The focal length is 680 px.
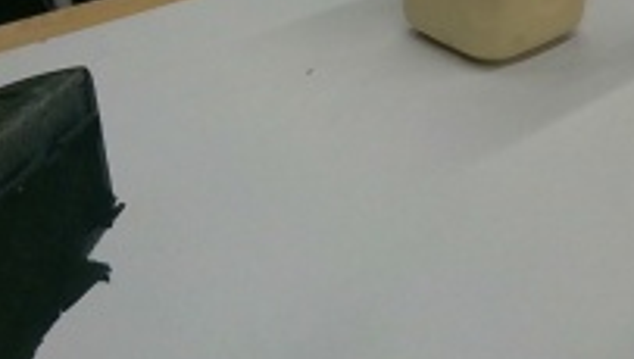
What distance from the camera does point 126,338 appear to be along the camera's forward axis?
8.64 inches

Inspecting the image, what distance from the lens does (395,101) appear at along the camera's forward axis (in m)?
0.32

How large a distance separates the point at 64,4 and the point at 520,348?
1.59 meters

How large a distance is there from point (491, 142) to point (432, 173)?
0.112 feet

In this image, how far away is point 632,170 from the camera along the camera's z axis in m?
0.26

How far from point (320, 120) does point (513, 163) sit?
0.302 ft

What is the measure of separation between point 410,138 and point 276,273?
3.68 inches

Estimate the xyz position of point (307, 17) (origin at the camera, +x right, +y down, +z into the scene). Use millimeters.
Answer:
(-5, -101, 415)

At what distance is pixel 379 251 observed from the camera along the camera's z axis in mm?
239

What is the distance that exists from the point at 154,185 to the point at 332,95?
3.86 inches

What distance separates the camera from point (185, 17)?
1.418 ft

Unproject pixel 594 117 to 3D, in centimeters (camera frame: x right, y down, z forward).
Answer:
(12.6, -2.8, 29.3)

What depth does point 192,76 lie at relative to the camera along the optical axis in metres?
0.36

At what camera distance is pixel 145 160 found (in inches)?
11.82

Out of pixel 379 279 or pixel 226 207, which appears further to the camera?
pixel 226 207

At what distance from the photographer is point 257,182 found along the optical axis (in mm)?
280

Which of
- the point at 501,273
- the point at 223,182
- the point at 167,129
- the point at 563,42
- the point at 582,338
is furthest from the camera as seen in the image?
the point at 563,42

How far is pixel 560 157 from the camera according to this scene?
272mm

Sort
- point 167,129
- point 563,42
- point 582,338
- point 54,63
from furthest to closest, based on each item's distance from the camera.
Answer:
point 54,63 → point 563,42 → point 167,129 → point 582,338

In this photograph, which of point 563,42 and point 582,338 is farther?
point 563,42

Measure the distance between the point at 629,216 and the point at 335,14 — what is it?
237 millimetres

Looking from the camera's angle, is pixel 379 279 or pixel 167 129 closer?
pixel 379 279

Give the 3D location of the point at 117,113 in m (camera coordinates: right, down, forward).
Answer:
(-0.095, -0.032, 0.337)
